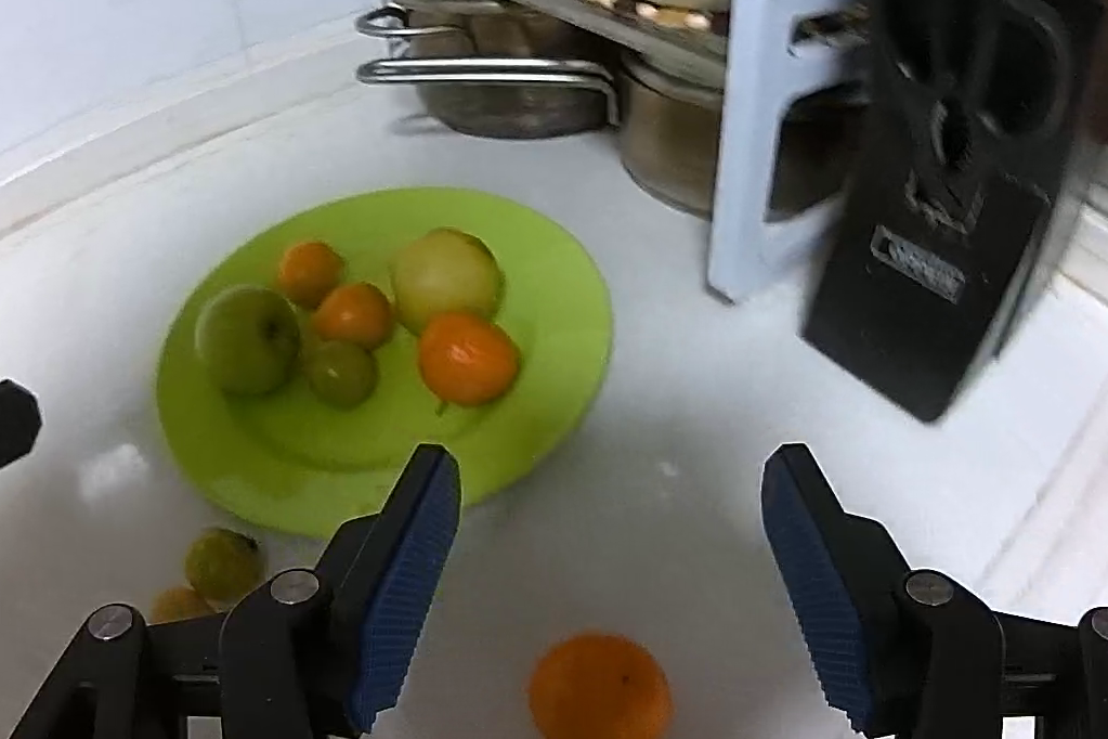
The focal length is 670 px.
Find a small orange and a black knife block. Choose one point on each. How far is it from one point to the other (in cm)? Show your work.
Small orange: pixel (466, 355), depth ≈ 25.5 cm
Black knife block: pixel (923, 292), depth ≈ 25.0 cm
Offset in the image plane ≈ 18.4 cm
Depth offset = 25.5 − 25.0 = 0.5 cm
Distance = √(offset in the image plane² + depth offset²) = √(18.4² + 0.5²) = 18.4 cm
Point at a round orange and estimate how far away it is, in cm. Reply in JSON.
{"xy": [598, 694], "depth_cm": 15.9}
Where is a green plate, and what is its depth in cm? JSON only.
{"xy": [290, 463], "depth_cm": 24.2}
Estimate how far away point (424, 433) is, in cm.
26.2
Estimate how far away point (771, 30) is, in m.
0.231
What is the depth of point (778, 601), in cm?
21.2
